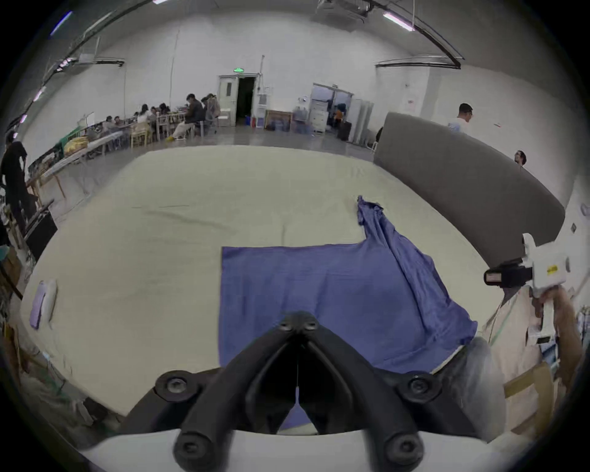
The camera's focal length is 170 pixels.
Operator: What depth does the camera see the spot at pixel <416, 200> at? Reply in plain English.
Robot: 875 mm, roughly.
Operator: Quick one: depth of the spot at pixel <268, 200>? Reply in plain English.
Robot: 579 mm.
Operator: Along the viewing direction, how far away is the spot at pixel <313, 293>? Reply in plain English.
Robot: Maybe 328 mm.
